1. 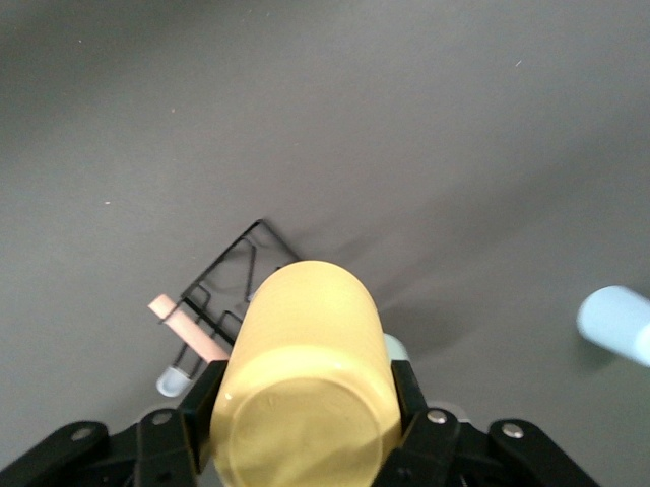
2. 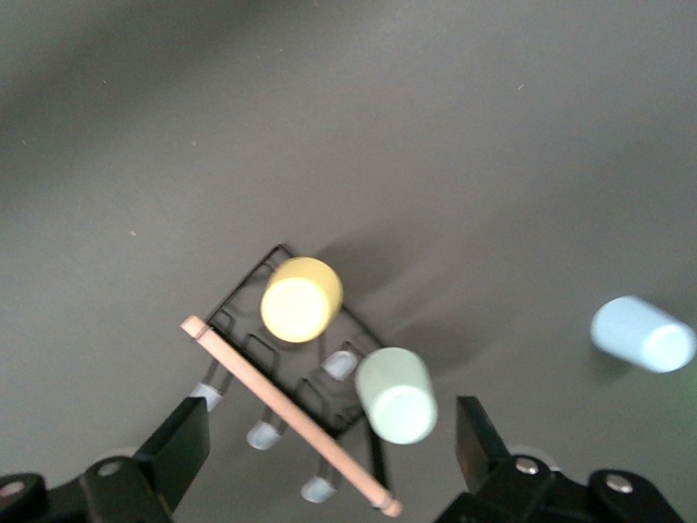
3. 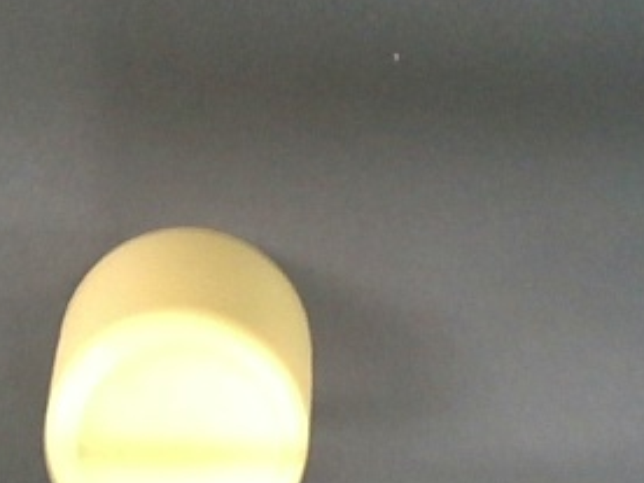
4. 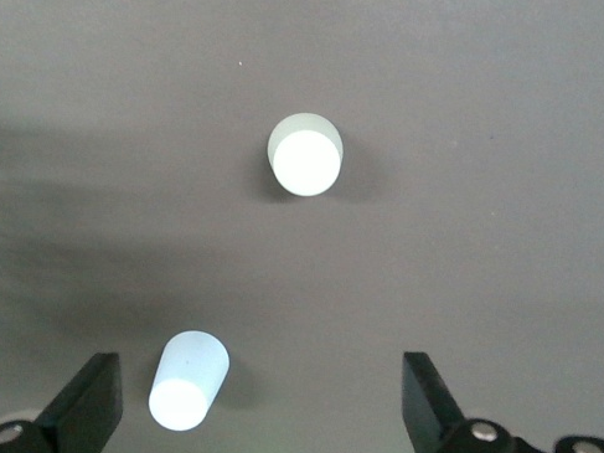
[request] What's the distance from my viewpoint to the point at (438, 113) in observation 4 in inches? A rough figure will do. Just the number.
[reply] 19
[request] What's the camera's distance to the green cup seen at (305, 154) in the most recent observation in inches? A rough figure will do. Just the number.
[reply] 16
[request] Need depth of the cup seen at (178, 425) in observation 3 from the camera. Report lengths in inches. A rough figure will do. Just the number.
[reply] 7
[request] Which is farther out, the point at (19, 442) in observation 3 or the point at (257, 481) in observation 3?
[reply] point at (19, 442) in observation 3
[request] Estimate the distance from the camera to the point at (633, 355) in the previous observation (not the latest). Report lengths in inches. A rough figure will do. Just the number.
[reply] 11
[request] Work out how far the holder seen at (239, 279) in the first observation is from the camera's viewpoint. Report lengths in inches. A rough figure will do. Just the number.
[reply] 18
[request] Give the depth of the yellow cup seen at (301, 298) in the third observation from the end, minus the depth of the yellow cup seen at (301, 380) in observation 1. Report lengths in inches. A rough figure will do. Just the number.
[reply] 10
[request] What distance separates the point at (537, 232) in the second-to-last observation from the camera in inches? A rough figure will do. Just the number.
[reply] 11
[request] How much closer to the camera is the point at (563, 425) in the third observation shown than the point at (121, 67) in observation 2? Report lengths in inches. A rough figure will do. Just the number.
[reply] 6
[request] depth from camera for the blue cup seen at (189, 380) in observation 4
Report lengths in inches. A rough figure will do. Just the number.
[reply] 18
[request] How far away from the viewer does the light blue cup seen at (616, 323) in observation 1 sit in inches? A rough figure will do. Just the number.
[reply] 17
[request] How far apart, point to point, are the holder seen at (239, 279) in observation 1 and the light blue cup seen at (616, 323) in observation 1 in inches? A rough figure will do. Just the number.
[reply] 17
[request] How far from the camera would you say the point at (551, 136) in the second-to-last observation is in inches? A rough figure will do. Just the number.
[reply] 11
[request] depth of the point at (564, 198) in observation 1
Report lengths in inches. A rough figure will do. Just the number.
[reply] 18
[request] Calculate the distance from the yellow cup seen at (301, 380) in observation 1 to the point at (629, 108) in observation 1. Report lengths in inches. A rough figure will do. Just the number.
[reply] 20
